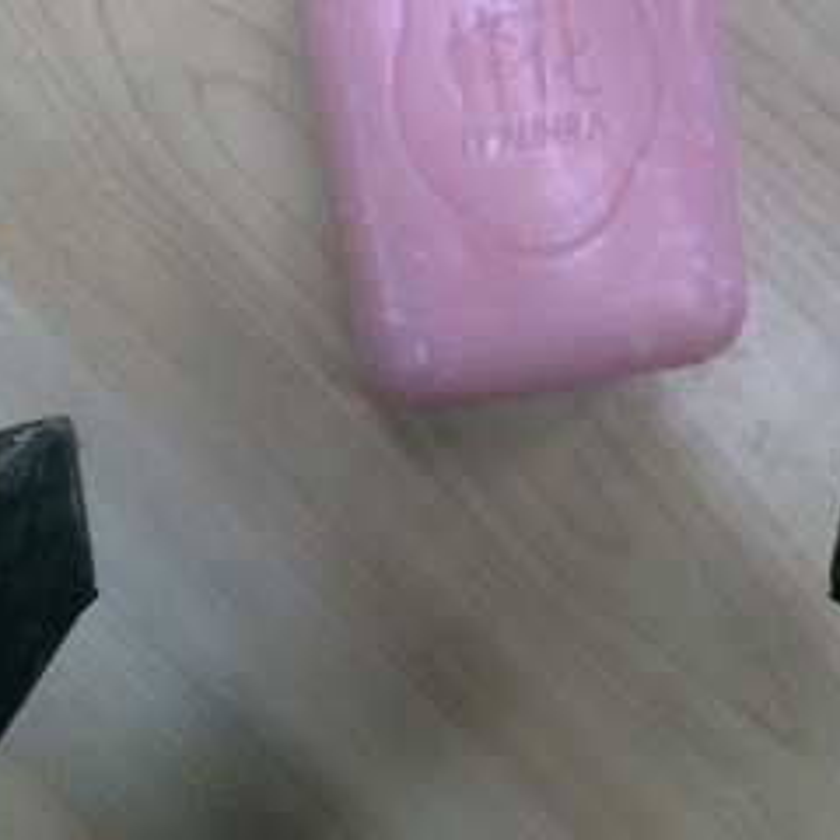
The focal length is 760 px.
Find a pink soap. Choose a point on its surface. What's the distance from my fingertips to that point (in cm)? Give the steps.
Where the fingertips would meet: at (478, 463), depth ≈ 11.2 cm
Pink soap: at (526, 120), depth ≈ 9.1 cm
Forward = object depth - fingertip depth = 9.1 - 11.2 = -2.1 cm
Right of the fingertips ≈ 0.4 cm
Down from the fingertips ≈ -4.2 cm
Straight-line distance = sqrt(forward^2 + right^2 + down^2) = sqrt((-2.1)^2 + 0.4^2 + (-4.2)^2) = 4.7 cm
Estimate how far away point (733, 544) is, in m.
0.128
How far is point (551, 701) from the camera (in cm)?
13.2
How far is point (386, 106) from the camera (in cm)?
9.1
